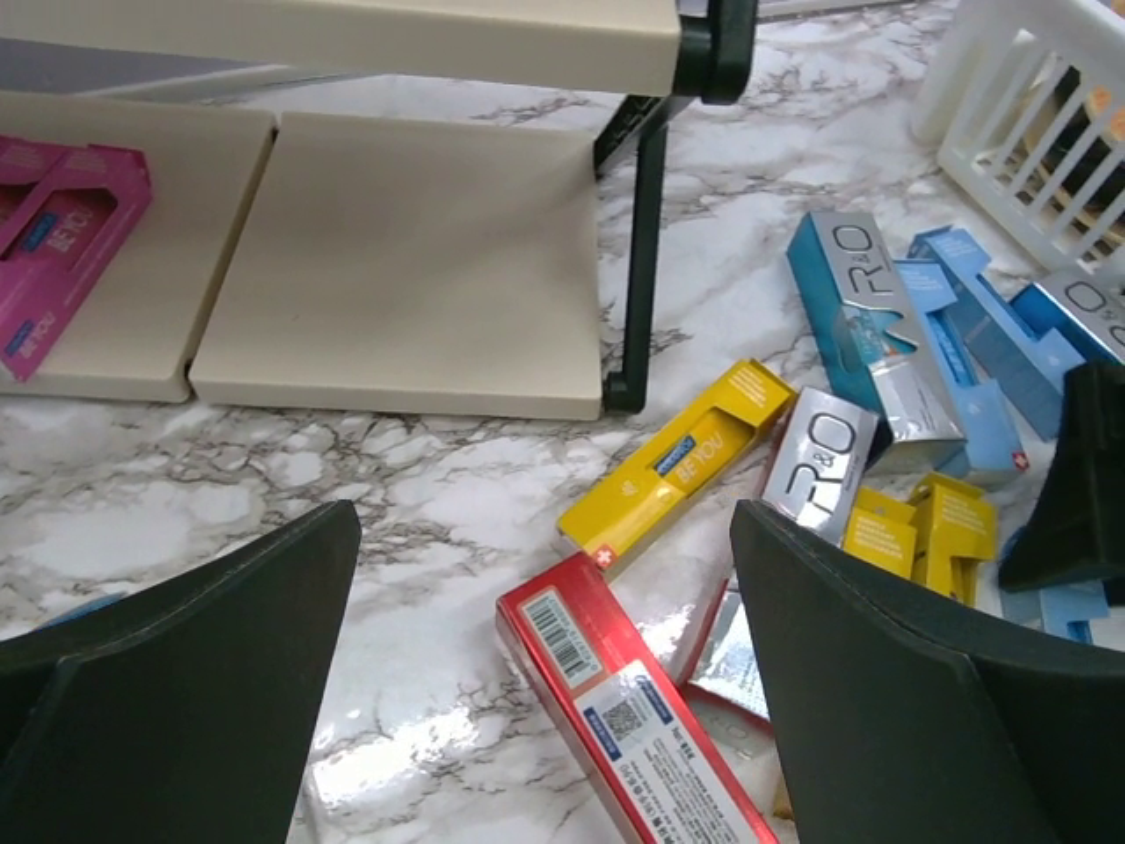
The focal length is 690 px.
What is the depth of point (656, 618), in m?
0.361
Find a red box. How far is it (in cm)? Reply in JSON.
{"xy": [633, 721], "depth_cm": 29.7}
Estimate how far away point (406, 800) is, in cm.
30.9
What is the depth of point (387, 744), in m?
0.320
